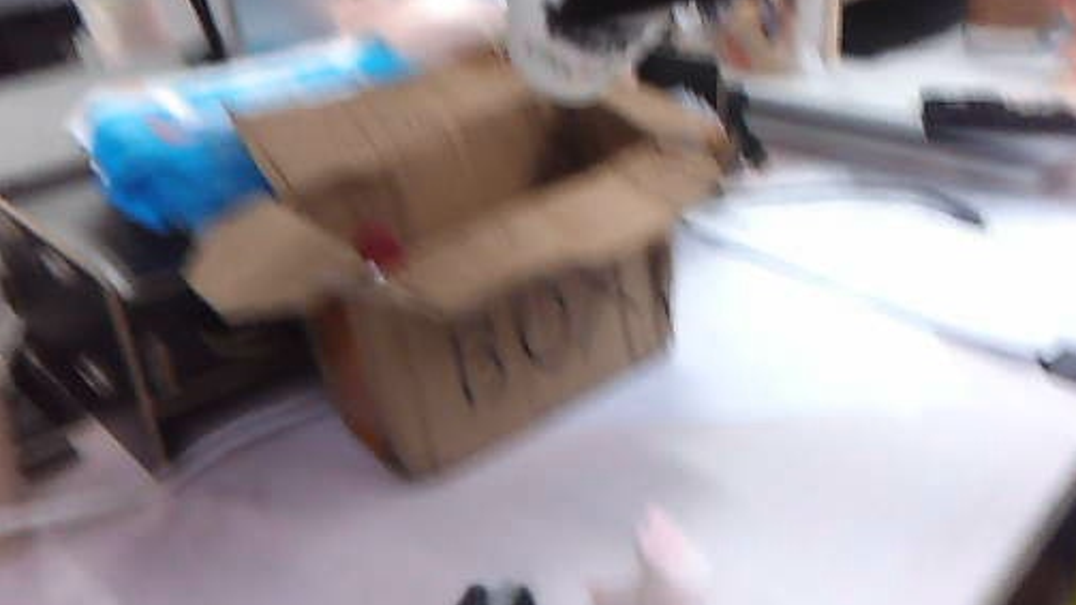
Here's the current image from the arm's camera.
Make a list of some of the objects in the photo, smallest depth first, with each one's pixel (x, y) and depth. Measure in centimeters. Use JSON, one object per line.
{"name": "cardboard box", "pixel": [467, 253], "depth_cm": 43.2}
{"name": "blue plastic wipes package", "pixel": [167, 152], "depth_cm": 50.5}

